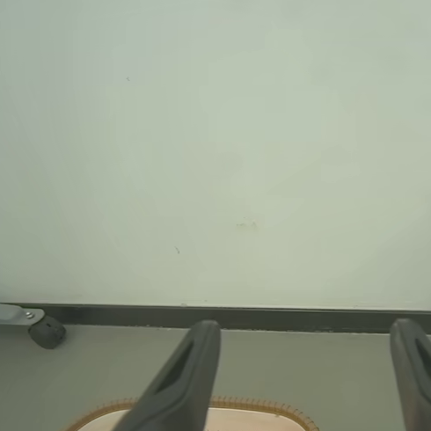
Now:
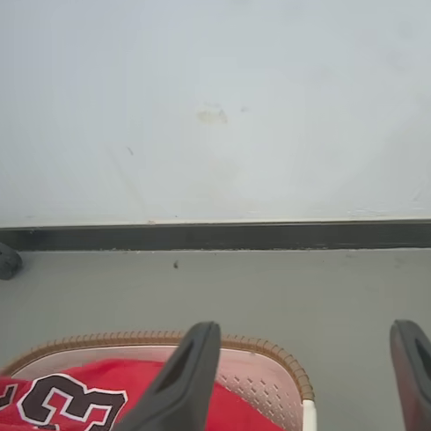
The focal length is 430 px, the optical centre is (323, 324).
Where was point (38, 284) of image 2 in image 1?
[78, 354]
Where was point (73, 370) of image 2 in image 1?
hidden
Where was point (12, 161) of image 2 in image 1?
[73, 251]
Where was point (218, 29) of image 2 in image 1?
[257, 167]
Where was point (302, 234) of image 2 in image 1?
[311, 319]
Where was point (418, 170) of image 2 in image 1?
[408, 272]
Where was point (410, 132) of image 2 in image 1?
[401, 244]
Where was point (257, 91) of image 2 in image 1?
[283, 210]
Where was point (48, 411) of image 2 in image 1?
out of view
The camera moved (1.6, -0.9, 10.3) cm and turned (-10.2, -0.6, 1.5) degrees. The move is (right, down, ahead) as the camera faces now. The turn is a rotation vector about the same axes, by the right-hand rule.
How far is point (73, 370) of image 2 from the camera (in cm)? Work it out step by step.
Same point in image 1: hidden, so can't triangulate
Depth ≈ 34.9 cm
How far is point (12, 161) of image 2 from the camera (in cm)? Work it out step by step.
Same point in image 1: (73, 251)
Lens distortion: too large to triangulate
Depth ≈ 59.2 cm
